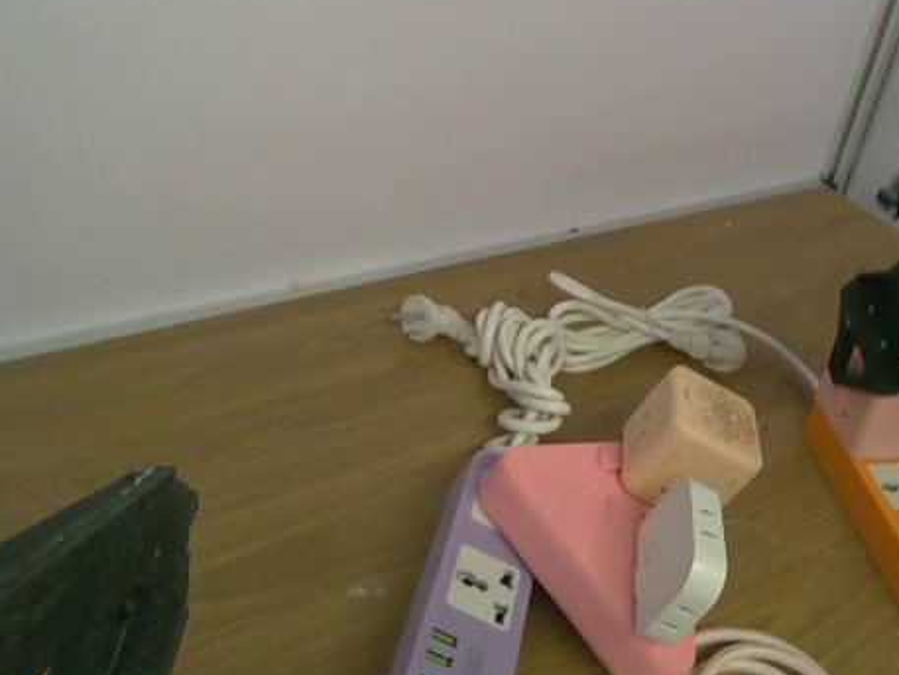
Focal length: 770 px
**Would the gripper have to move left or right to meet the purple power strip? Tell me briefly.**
The purple power strip? left.

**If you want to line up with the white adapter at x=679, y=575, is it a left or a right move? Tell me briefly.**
Right, I think.

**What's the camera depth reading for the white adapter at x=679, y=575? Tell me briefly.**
Estimated at 33.1 centimetres.

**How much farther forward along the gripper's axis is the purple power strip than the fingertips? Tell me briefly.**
16.6 centimetres.

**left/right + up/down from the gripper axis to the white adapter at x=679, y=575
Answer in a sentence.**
Shift 5.6 centimetres right and 20.3 centimetres down.

